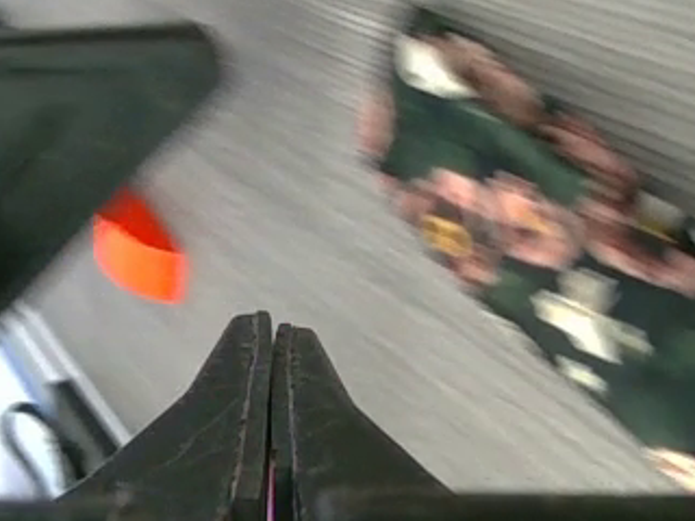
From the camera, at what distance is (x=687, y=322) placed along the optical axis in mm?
148

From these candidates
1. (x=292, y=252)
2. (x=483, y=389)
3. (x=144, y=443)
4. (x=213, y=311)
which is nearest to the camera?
(x=144, y=443)

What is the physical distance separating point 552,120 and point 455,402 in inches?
3.05

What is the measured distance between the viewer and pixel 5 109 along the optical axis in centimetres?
18.9

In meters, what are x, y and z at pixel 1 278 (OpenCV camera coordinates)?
(-0.076, 0.004, 0.200)

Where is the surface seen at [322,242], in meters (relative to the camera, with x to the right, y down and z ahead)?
(-0.007, -0.005, 0.251)

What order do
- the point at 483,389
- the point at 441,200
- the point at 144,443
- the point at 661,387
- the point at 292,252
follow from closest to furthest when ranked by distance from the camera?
the point at 144,443, the point at 661,387, the point at 441,200, the point at 483,389, the point at 292,252

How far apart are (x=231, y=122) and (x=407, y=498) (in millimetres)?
248

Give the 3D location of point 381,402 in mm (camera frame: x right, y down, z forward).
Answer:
(8, 37, 245)

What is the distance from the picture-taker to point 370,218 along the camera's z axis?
0.23 m

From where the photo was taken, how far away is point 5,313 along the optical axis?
0.660 ft

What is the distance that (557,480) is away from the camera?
0.651 feet

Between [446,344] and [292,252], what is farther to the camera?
[292,252]

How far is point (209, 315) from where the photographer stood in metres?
0.32

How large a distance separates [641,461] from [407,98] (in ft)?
0.27

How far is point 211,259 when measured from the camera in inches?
12.17

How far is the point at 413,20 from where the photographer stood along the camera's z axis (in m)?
0.20

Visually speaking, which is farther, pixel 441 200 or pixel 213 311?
pixel 213 311

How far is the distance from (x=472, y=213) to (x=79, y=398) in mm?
343

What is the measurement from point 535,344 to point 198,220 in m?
0.17

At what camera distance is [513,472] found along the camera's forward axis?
20.8 centimetres

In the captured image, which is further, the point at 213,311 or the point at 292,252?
the point at 213,311

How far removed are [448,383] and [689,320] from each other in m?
0.08
